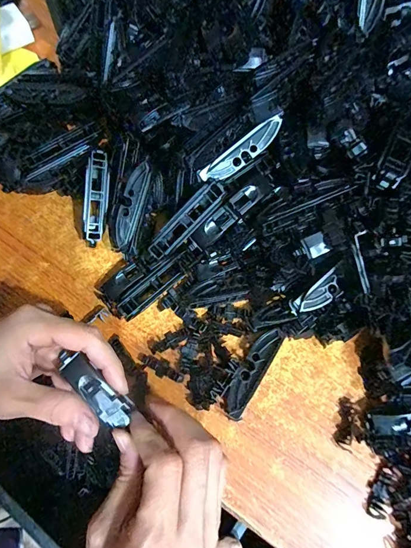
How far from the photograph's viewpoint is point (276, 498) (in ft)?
0.85

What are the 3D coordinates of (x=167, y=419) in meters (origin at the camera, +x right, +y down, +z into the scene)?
(-0.023, 0.083, 0.201)

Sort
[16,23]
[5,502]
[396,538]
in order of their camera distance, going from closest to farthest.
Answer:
[396,538]
[16,23]
[5,502]

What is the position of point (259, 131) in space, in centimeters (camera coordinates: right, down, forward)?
(4.1, -11.1, 27.7)

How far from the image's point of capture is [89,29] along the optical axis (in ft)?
1.02

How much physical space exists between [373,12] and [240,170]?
169 millimetres

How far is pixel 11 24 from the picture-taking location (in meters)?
0.34

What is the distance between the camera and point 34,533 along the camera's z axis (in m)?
0.48

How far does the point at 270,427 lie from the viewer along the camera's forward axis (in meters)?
0.27

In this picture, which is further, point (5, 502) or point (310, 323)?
point (5, 502)

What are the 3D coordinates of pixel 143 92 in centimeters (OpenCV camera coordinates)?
(-5.3, -15.2, 29.1)

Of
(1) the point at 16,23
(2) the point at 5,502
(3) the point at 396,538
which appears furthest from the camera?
(2) the point at 5,502

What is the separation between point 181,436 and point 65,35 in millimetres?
352

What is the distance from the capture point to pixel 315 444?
0.897ft

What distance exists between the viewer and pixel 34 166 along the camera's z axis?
0.31 metres

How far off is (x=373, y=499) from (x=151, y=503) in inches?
7.08

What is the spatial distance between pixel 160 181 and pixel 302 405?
0.21 metres

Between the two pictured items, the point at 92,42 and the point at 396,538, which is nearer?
the point at 396,538

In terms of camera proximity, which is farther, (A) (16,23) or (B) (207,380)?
(A) (16,23)

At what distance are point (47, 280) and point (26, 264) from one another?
0.93 inches

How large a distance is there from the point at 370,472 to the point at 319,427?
0.04 metres

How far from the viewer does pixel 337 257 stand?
0.871 ft

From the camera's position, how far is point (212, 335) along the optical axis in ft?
0.94
